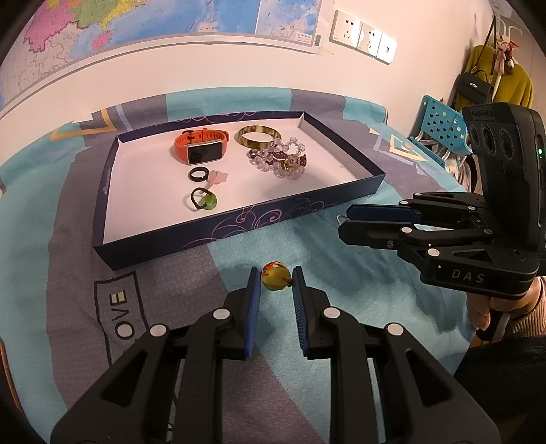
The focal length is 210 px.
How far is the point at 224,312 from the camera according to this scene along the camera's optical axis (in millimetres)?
79

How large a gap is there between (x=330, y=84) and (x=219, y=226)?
477 mm

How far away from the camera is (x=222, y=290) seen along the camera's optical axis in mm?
139

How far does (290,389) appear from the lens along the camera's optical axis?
99 millimetres

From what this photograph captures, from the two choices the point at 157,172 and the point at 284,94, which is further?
the point at 284,94

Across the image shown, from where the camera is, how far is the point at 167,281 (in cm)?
13.4

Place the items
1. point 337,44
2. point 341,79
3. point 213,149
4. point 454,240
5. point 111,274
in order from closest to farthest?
1. point 454,240
2. point 111,274
3. point 213,149
4. point 337,44
5. point 341,79

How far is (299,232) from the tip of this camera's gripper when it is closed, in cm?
6.5

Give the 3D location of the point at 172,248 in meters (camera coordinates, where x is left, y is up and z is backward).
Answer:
(0.077, -0.021, -0.144)

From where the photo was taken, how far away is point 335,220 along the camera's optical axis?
0.671 ft

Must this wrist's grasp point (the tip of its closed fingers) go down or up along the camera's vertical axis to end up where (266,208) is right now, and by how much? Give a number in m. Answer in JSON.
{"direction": "up", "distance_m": 0.044}

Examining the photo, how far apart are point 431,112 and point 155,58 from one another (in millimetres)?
967

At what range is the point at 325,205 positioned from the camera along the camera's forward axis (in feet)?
0.679

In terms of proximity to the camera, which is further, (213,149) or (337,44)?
(337,44)

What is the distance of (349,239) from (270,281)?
65 millimetres

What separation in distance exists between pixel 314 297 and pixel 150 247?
0.116 metres

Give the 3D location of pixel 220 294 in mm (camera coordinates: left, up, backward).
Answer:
(38, -52, -137)

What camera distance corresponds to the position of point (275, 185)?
223mm

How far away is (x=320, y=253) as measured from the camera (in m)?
0.175

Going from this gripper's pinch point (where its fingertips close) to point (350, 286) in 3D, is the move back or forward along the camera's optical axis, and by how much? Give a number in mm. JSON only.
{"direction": "forward", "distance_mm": 26}

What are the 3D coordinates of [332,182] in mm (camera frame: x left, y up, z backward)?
(-70, 46, -245)

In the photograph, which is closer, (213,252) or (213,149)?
(213,252)

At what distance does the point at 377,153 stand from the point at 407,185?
0.085 metres

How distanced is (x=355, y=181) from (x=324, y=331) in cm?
16.7

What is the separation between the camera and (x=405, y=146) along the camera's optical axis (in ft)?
1.357

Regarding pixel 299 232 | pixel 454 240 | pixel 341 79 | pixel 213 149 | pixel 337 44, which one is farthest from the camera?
pixel 341 79

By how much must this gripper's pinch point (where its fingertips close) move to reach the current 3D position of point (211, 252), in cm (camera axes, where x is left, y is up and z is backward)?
(5.0, 1.0, -2.8)
